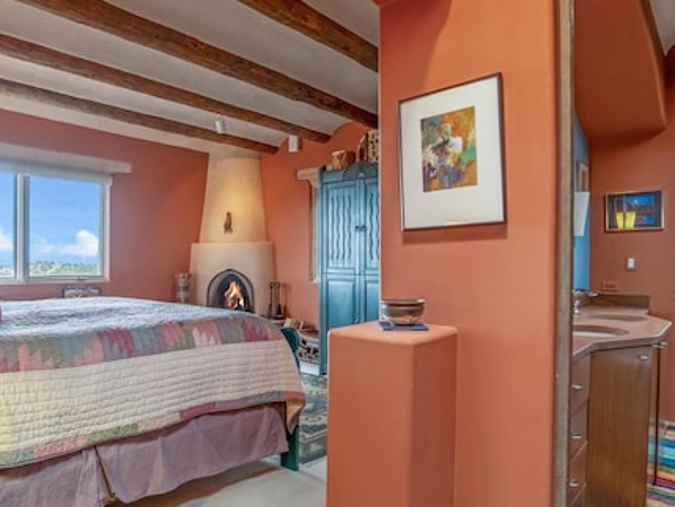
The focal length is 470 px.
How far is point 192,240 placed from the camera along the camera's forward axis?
230 inches

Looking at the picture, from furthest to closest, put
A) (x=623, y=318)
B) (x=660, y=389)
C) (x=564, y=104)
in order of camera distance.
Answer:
(x=623, y=318) > (x=660, y=389) > (x=564, y=104)

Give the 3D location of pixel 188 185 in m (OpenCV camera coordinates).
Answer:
(-1.85, -0.84, 5.76)

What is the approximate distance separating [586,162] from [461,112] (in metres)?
2.68

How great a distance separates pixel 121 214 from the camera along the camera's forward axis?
516 cm

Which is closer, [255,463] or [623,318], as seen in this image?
[255,463]

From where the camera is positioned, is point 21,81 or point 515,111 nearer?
point 515,111

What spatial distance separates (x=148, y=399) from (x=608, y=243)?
352 cm

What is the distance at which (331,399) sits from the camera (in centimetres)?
160

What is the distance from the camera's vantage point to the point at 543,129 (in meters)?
1.45

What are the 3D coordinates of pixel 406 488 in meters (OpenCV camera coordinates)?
(0.20, 0.70, 1.40)

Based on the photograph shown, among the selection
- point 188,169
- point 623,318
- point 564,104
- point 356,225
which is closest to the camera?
point 564,104

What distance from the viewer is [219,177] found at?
581cm

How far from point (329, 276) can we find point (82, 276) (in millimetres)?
2615

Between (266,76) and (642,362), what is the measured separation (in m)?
3.05

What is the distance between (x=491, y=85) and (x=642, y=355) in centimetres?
147

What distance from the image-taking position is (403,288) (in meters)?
1.77

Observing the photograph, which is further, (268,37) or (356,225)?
(356,225)

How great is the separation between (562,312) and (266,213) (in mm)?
4860

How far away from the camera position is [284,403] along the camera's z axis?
254 cm

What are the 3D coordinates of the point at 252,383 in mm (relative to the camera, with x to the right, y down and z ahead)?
(-435, 659, 2359)

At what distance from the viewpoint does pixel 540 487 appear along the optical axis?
1.44 meters

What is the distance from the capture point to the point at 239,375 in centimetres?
232
